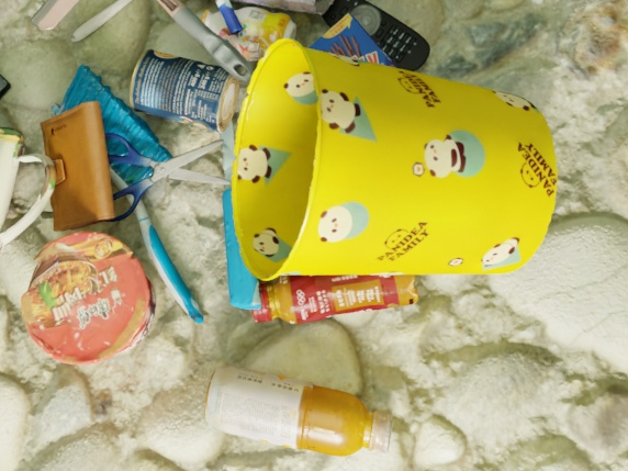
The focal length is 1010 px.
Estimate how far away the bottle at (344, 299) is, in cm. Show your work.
Edges: (260, 299), (418, 297)
Actual size ≈ 16.8 cm
Apparent size = √((418 − 260)² + (299 − 297)²) = 158 px
Depth = focal length × actual size / apparent size = 1010 × 16.8 / 158 = 107.4 cm
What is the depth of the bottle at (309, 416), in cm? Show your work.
Edges: (206, 395), (390, 435)
Actual size ≈ 19.4 cm
Apparent size = √((390 − 206)² + (435 − 395)²) = 188 px
Depth = focal length × actual size / apparent size = 1010 × 19.4 / 188 = 104.2 cm
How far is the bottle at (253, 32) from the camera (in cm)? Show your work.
Edges: (202, 18), (293, 38)
Actual size ≈ 10.9 cm
Apparent size = √((293 − 202)² + (38 − 18)²) = 93 px
Depth = focal length × actual size / apparent size = 1010 × 10.9 / 93 = 118.4 cm
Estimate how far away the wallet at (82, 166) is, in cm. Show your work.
Edges: (69, 109), (87, 226)
Actual size ≈ 13.3 cm
Apparent size = √((87 − 69)² + (226 − 109)²) = 118 px
Depth = focal length × actual size / apparent size = 1010 × 13.3 / 118 = 113.8 cm
